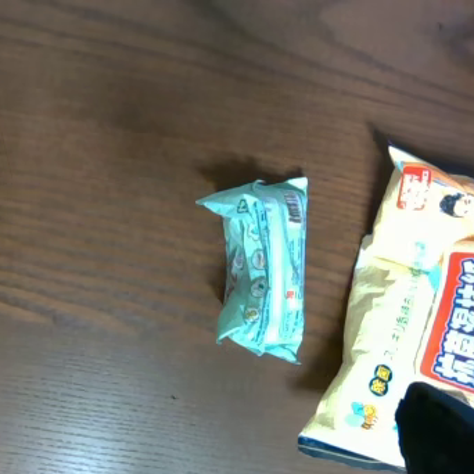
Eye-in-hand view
axial distance tip to the small teal pack @ (261, 208) = 7.6 inches.
hand lateral shift for the small teal pack @ (261, 208) = Right: 2.1 inches.
